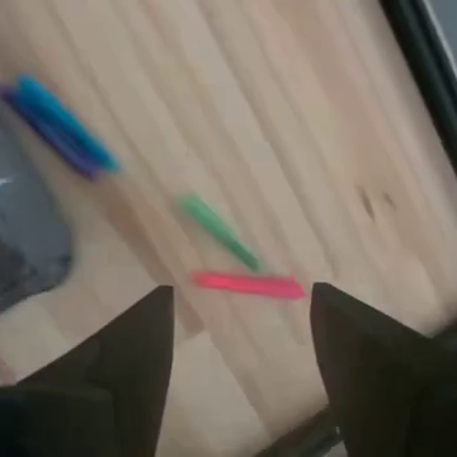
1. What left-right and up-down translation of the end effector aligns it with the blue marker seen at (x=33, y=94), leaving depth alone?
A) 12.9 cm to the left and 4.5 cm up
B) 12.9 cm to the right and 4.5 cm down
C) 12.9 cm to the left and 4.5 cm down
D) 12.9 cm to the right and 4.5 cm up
A
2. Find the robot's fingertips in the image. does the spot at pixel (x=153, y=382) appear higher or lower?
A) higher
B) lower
B
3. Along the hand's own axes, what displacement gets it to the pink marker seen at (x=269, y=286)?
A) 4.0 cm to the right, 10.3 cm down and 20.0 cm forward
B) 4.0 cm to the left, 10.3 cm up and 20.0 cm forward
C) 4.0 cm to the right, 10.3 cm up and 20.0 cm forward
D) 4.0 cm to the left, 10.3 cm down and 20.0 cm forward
A
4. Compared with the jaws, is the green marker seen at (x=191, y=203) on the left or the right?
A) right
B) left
B
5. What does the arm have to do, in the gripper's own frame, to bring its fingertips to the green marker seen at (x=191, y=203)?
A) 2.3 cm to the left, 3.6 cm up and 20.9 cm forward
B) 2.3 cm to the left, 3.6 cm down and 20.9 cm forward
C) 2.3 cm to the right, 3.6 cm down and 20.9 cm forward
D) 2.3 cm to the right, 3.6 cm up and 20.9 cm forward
B
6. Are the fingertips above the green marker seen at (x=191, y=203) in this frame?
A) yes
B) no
B
